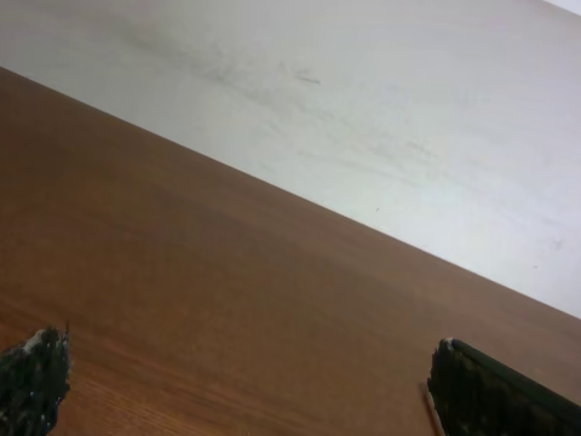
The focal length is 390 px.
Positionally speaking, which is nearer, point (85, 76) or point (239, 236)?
point (239, 236)

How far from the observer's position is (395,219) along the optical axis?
645 millimetres

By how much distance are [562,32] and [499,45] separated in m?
0.071

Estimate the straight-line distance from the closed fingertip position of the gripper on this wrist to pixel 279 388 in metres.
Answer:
0.239

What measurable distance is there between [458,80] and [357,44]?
14.5cm

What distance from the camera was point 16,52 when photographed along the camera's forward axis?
1.967ft

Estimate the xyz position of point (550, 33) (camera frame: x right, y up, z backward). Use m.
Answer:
(0.325, 0.232, -0.518)

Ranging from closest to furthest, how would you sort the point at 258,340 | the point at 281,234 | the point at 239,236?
the point at 258,340 → the point at 239,236 → the point at 281,234

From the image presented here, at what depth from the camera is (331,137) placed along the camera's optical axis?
600 mm

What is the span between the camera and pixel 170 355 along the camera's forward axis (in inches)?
11.53

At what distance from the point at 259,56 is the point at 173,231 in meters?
0.295

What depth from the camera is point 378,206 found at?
25.11 inches

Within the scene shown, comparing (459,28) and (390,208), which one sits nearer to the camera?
(459,28)

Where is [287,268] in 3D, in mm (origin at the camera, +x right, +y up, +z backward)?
(-4, -58, -458)

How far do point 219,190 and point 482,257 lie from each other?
433 millimetres

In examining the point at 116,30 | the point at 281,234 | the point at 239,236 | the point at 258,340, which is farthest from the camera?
the point at 116,30

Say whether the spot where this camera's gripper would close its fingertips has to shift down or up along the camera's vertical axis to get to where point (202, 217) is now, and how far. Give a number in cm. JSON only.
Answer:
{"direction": "up", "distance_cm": 3.5}

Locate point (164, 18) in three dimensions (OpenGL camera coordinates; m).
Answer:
(-0.184, 0.290, -0.556)

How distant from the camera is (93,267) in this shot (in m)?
0.333

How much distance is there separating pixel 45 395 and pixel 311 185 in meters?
0.568

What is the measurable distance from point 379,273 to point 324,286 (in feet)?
0.364

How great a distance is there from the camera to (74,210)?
386 millimetres

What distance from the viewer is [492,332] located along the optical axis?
0.526 meters

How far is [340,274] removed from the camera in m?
0.493

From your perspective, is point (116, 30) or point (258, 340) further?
point (116, 30)

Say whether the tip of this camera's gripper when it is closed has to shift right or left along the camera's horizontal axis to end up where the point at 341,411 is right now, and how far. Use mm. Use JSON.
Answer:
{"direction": "right", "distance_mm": 50}

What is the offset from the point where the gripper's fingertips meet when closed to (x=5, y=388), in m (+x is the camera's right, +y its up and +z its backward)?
(-0.044, 0.002, 0.026)
